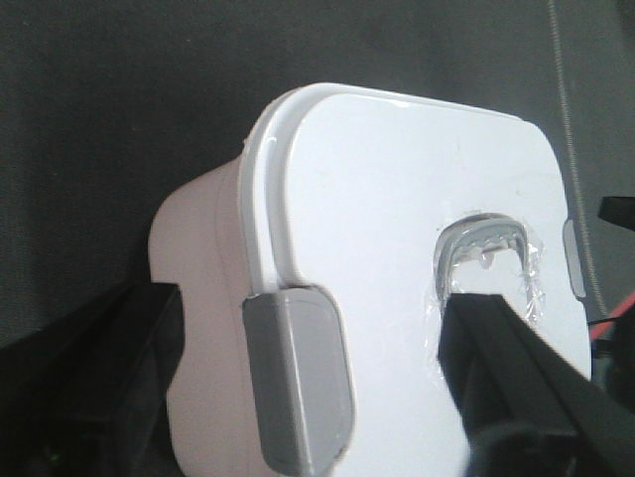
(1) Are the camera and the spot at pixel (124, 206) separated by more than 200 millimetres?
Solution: Yes.
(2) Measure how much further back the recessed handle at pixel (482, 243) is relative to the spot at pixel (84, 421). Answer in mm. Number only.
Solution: 197
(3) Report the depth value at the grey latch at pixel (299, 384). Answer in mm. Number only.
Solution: 168
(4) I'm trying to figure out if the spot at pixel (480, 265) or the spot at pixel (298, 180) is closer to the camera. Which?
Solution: spot at pixel (298, 180)
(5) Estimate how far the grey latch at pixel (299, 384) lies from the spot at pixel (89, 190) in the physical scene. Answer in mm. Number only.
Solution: 181
